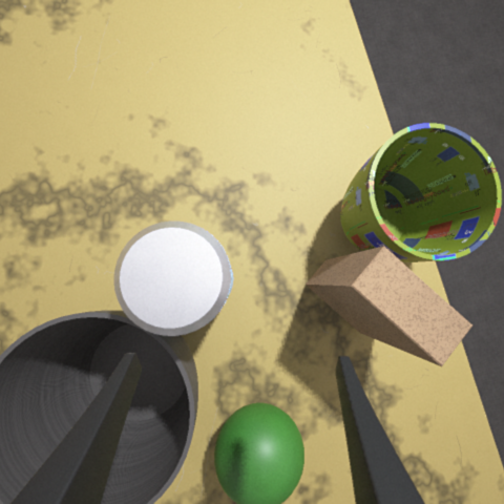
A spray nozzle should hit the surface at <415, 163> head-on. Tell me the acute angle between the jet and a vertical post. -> about 83 degrees
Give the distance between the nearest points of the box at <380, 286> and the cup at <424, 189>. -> about 1.4 cm
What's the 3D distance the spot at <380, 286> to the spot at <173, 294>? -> about 10.8 cm
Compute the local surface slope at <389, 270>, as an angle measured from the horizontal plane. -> about 0 degrees
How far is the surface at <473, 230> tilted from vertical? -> about 1 degree
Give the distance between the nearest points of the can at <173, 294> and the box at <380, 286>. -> about 6.4 cm
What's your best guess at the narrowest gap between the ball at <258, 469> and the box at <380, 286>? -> about 8.8 cm
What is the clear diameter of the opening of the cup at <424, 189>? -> about 8.3 cm
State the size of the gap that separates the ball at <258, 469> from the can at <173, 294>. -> about 7.7 cm
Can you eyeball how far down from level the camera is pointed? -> about 84 degrees
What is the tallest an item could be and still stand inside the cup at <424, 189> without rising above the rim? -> about 8.9 cm
